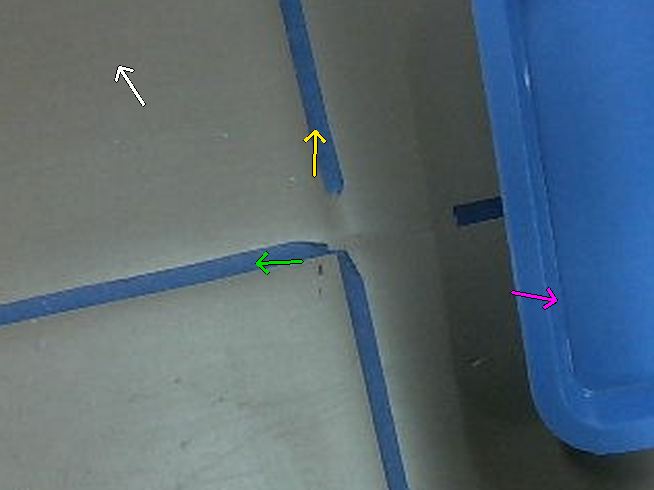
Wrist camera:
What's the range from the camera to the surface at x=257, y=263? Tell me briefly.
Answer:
Roughly 48.2 cm.
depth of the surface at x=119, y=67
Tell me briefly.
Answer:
Looks like 48.0 cm.
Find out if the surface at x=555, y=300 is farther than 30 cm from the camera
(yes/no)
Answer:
yes
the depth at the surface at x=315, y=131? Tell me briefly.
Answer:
47.5 cm from the camera.
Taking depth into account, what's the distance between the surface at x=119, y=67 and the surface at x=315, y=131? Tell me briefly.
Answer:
Roughly 9.9 cm.
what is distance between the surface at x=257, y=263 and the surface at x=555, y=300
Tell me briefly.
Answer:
Somewhere around 14.8 cm.
